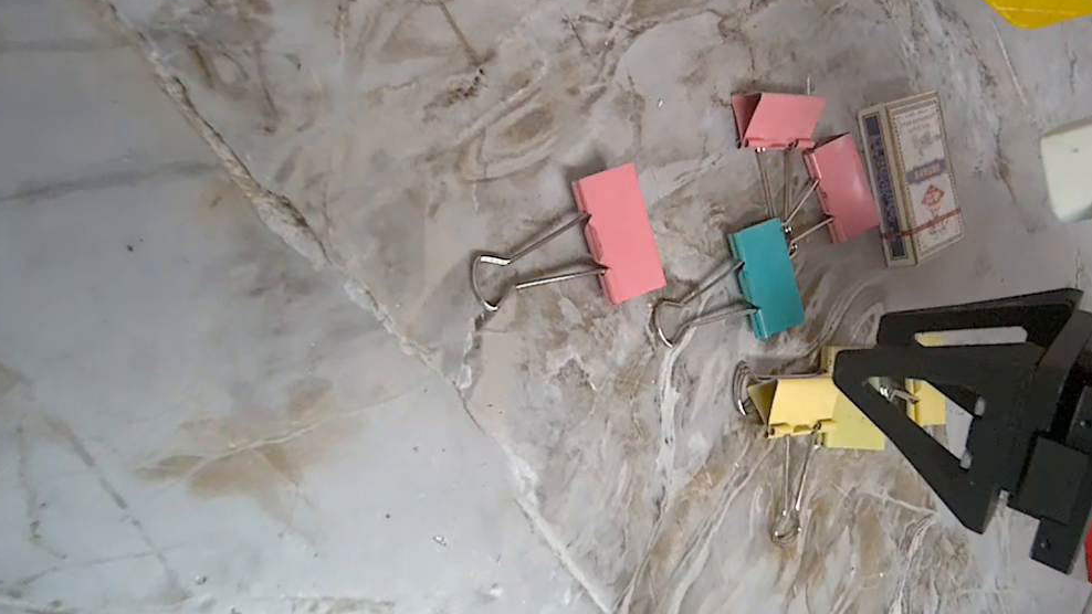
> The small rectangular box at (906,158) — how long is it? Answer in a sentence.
It's about 8.6 cm long.
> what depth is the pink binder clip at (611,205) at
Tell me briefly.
Roughly 30.3 cm.
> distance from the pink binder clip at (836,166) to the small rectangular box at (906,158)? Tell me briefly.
roughly 5.4 cm
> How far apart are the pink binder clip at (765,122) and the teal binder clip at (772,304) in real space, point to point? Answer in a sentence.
My estimate is 8.4 cm.
